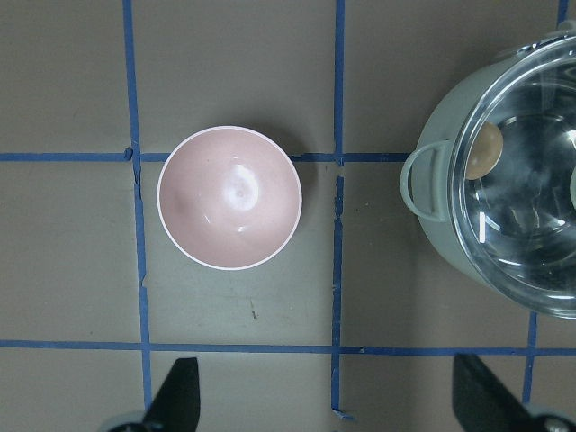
Q1. Compute the distance between the fingertips and the pink bowl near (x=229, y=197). Answer in a sentence.
A1. Distance from the claw tips to the pink bowl is estimated at 13.6 inches.

Q2. What distance along the pointing axis separates the jaws from the brown egg? Answer in a sentence.
A2. The along-axis distance from the fingertips to the brown egg works out to 10.1 inches.

Q3. The lid: how far above or below the gripper axis, as the wrist camera sees it? Answer in a sentence.
A3. From the hand camera's perspective, the lid is offset from the gripper centerline by 3.3 inches up.

Q4. what's the in-plane offset to the brown egg from the tool tip's line
Answer in a sentence.
A4. To face the brown egg head-on, the hand should translate 7.1 inches right and 4.1 inches up.

Q5. Is it a move to the right to line the TCP up with the lid? True or false?
A5. True

